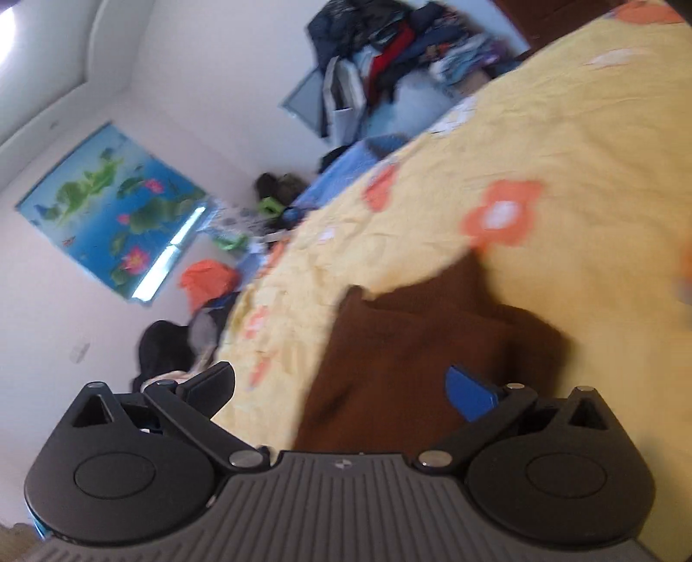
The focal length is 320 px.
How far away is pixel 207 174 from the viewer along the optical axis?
2616 mm

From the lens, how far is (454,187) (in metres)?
0.340

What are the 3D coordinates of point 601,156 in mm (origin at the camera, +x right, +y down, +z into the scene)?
(202, -105, 175)

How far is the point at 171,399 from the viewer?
0.074 m

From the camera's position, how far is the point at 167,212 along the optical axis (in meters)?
2.283

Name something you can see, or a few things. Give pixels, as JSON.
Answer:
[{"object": "brown knitted garment", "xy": [433, 346]}]

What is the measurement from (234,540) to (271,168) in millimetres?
3075

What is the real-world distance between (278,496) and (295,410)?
1.056 ft

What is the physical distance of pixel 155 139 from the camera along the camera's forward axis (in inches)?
92.36

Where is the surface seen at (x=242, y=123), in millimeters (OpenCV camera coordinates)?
(-884, -1451, 2448)

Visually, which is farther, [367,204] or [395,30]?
[395,30]

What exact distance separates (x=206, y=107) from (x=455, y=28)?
7.065 ft

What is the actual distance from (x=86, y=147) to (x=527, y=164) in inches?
121.28

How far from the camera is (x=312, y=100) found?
2108 millimetres

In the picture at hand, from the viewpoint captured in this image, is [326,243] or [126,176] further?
[126,176]

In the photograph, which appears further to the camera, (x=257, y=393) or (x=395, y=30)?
(x=395, y=30)

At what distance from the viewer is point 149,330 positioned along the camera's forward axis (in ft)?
3.288

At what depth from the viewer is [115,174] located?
6.676ft
